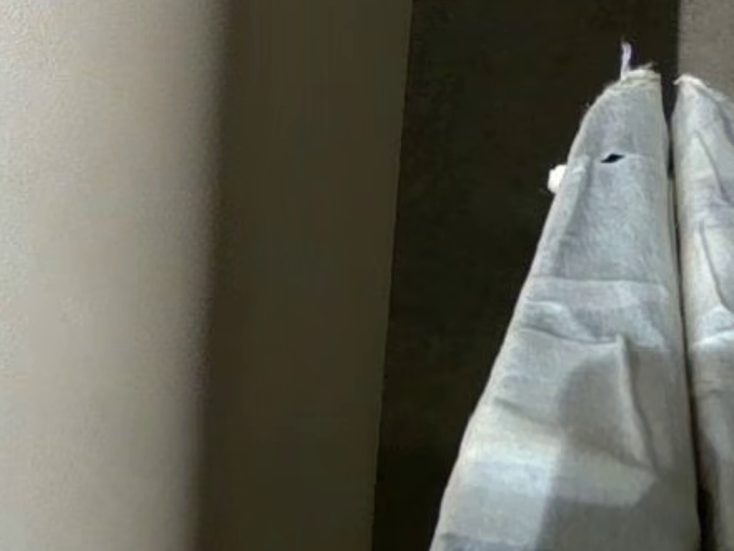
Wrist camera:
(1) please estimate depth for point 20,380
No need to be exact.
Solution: Looks like 0.20 m.
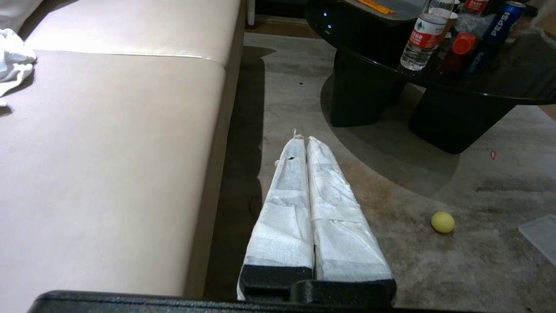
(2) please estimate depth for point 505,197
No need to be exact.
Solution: Looks like 1.05 m.
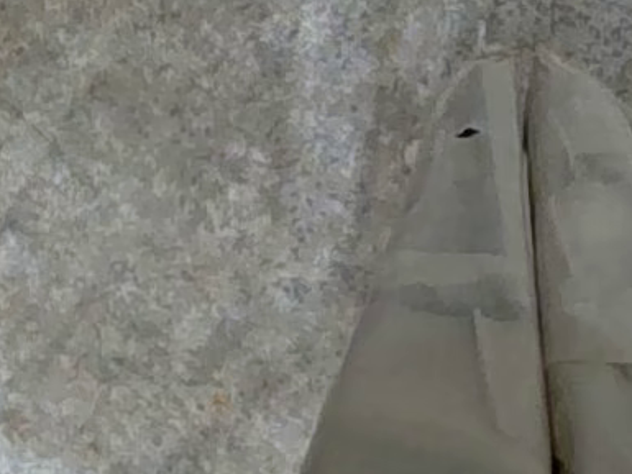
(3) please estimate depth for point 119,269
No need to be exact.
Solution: Looks like 0.57 m.
